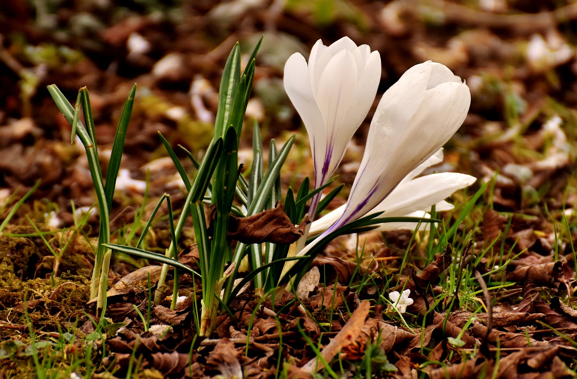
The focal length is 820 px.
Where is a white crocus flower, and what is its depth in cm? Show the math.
Pixel: (405, 135)
Edge pixels: (303, 254), (450, 71)
Size in pixels = sqrt((450 - 303)**2 + (254 - 71)**2) = 235 px
Real size ~ 8.3 cm
Depth = focal length * real size / size in pixels = 820 * 8.3 / 235 = 29.0 cm
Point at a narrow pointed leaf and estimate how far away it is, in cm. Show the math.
Pixel: (118, 146)
Edge pixels: (109, 210), (134, 84)
Size in pixels = sqrt((134 - 109)**2 + (210 - 84)**2) = 128 px
Real size ~ 4.8 cm
Depth = focal length * real size / size in pixels = 820 * 4.8 / 128 = 30.8 cm
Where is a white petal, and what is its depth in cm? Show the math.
Pixel: (336, 108)
Edge pixels: (323, 181), (342, 50)
Size in pixels = sqrt((342 - 323)**2 + (181 - 50)**2) = 132 px
Real size ~ 4.8 cm
Depth = focal length * real size / size in pixels = 820 * 4.8 / 132 = 29.8 cm
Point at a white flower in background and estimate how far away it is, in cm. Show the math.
Pixel: (332, 97)
Edge pixels: (313, 213), (341, 38)
Size in pixels = sqrt((341 - 313)**2 + (213 - 38)**2) = 177 px
Real size ~ 6.5 cm
Depth = focal length * real size / size in pixels = 820 * 6.5 / 177 = 30.1 cm
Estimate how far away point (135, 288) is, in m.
0.340
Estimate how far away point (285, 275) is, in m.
0.314
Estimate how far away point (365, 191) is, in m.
0.303
